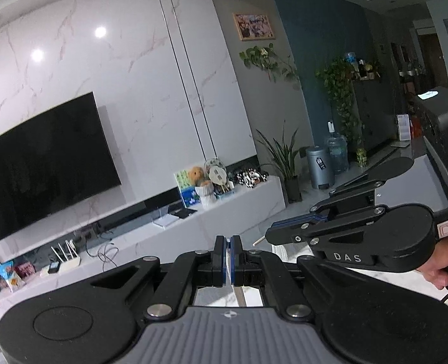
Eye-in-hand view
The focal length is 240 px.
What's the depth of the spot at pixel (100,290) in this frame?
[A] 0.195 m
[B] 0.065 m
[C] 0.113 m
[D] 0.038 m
B
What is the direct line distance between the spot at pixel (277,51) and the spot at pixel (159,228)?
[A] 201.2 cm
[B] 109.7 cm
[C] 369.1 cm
A
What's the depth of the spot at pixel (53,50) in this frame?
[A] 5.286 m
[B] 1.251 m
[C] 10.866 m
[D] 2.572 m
B
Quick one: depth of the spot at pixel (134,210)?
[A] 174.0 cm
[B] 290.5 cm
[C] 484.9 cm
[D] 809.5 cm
A
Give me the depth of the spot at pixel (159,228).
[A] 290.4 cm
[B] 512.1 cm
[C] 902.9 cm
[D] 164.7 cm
D
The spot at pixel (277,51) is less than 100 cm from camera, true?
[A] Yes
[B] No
B
